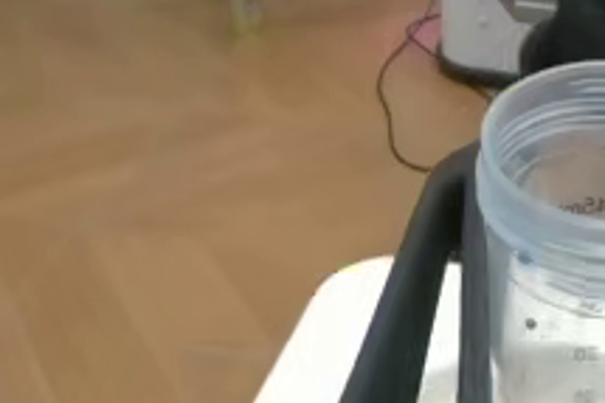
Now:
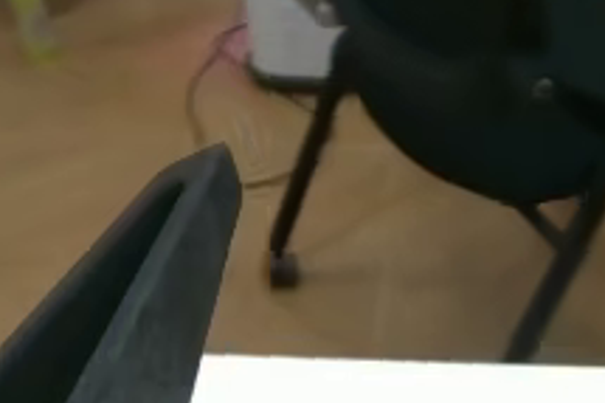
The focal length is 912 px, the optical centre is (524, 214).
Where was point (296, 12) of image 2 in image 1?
[493, 5]
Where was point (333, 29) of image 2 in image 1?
[526, 24]
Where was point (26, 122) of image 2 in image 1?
[229, 90]
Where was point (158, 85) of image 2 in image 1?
[351, 67]
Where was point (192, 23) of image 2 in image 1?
[385, 12]
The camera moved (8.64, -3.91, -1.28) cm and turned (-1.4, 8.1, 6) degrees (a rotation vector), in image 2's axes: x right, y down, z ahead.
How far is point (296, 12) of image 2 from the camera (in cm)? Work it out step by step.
Same point in image 1: (493, 5)
Lens distortion: small
Without the rotation = (493, 5) rotated by (1.4, -8.1, -6) degrees = (339, -11)
Shift in x = 339 - 296 = 43 px
Pixels from centre = 339 - 524 = -185 px
Depth = (focal length × move right - pixels from centre × move ahead) / shift = (912 × 8.64 - (-185) × (-1.28)) / 43 = (7879.68 - 236.8) / 43 = 7642.88 / 43 = 177.7 cm
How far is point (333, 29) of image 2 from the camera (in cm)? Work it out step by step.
Same point in image 1: (526, 24)
Lens distortion: small
Without the rotation = (526, 24) rotated by (1.4, -8.1, -6) degrees = (375, 6)
Shift in x = 375 - 333 = 42 px
Pixels from centre = 375 - 524 = -149 px
Depth = (focal length × move right - pixels from centre × move ahead) / shift = (912 × 8.64 - (-149) × (-1.28)) / 42 = (7879.68 - 190.72) / 42 = 7688.96 / 42 = 183.1 cm
